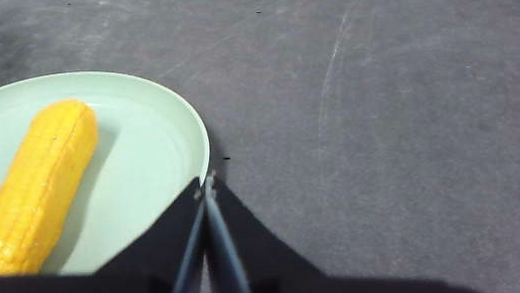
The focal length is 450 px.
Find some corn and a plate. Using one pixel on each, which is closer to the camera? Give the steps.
Corn: at (42, 182), depth ≈ 24.9 cm
Plate: at (149, 133), depth ≈ 33.1 cm
Depths: 24.9 < 33.1
Closer to the camera: corn
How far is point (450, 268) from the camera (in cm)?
24.3
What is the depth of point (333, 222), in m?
0.27
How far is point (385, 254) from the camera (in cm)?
25.1
